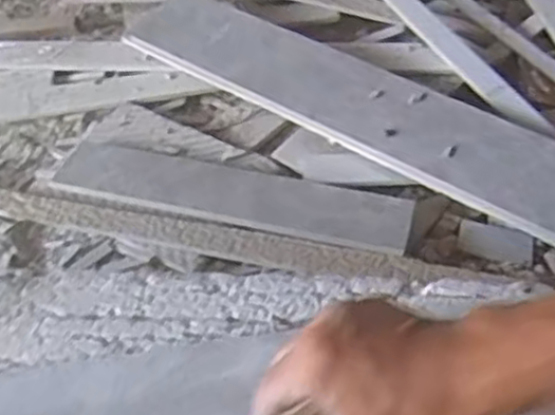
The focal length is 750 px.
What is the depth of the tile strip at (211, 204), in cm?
69.3
